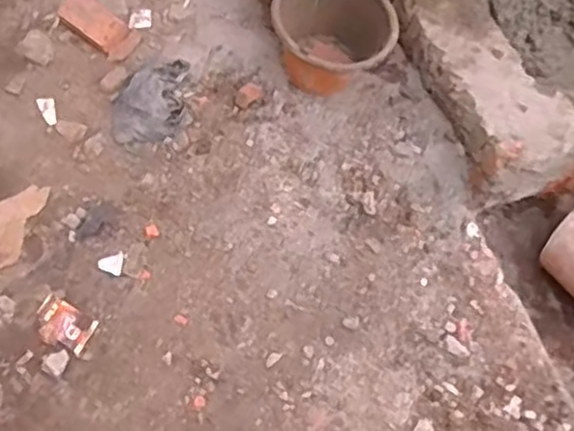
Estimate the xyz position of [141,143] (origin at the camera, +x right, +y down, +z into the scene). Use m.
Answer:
(-0.310, -0.152, 1.471)

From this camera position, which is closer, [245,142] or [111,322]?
[111,322]

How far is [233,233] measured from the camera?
4.639ft

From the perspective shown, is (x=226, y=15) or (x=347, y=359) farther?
(x=226, y=15)

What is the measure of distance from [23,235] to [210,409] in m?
0.506

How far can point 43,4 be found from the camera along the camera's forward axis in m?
1.572

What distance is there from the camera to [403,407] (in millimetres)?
1305

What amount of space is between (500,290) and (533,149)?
0.935 feet

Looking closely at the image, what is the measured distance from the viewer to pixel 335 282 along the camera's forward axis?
4.612ft

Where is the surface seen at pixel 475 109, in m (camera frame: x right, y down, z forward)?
(0.355, -0.201, 1.394)

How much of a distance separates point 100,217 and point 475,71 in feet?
2.621

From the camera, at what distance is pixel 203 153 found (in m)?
1.471

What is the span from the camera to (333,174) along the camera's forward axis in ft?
4.888

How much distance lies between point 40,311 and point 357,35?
2.950 feet

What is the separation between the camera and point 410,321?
1397mm

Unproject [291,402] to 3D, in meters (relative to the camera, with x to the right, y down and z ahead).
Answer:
(0.006, 0.347, 1.308)

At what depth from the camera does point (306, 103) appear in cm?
153.6

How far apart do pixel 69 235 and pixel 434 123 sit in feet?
2.578

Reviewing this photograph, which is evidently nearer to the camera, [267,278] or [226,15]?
[267,278]

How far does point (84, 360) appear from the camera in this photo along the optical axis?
4.235 feet

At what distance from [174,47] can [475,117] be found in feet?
2.152
